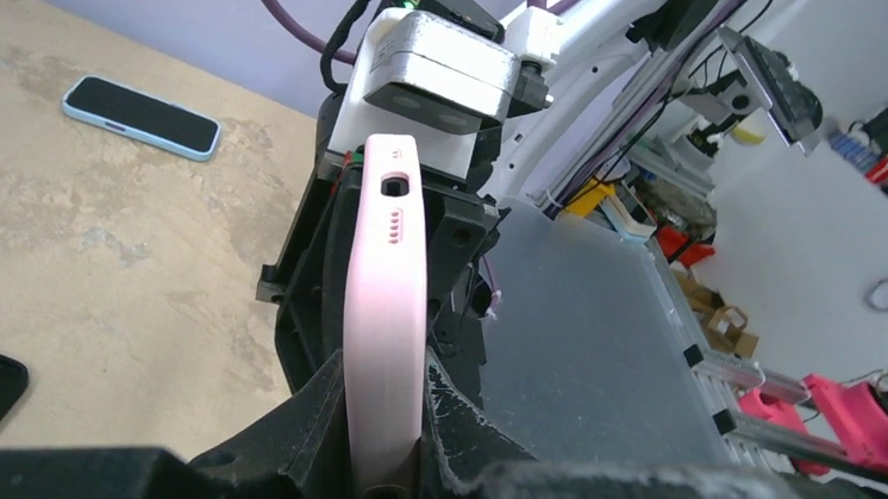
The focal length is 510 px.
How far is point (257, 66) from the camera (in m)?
0.725
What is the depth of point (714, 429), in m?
0.717
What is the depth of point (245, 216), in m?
0.558
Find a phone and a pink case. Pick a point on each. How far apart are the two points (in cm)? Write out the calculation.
Phone: pixel (102, 104), depth ≈ 54.6 cm
Pink case: pixel (386, 276), depth ≈ 7.8 cm
Difference across the image ≈ 37.7 cm
Depth difference = 54.6 - 7.8 = 46.8 cm
Total distance = sqrt(difference across the image^2 + depth difference^2) = sqrt(37.7^2 + 46.8^2) = 60.1 cm
